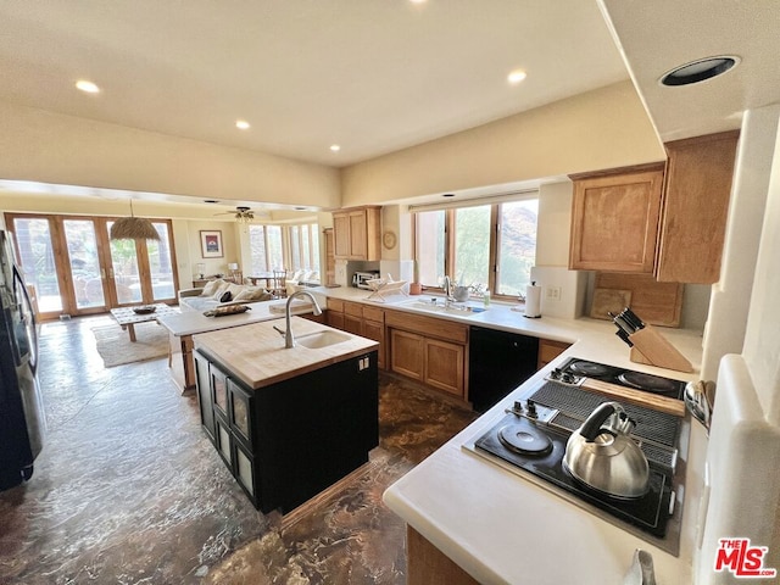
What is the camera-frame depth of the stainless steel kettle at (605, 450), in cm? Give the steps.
Opposite edges: (610, 401), (611, 497)
Actual size parallel to the image plane ≈ 25.2 cm
Size in pixels = sqrt((611 - 610)^2 + (497 - 401)^2) = 96 px
Focal length ≈ 310 px
Distance from the camera = focal length * actual size / size in pixels = 310 * 25.2 / 96 = 81.4 cm
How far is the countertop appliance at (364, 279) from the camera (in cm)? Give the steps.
Opposite edges: (352, 278), (379, 278)
Actual size parallel to the image plane ≈ 39.3 cm
Size in pixels = 379 - 352 = 27 px
Distance from the camera = focal length * actual size / size in pixels = 310 * 39.3 / 27 = 451.2 cm
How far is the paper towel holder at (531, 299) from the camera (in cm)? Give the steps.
Opposite edges: (533, 281), (533, 318)
Actual size parallel to the image plane ≈ 32.5 cm
Size in pixels = 318 - 281 = 37 px
Distance from the camera = focal length * actual size / size in pixels = 310 * 32.5 / 37 = 272.3 cm
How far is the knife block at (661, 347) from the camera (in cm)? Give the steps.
Opposite edges: (629, 338), (692, 363)
Actual size parallel to the image plane ≈ 36.1 cm
Size in pixels = sqrt((692 - 629)^2 + (363 - 338)^2) = 68 px
Distance from the camera = focal length * actual size / size in pixels = 310 * 36.1 / 68 = 164.6 cm
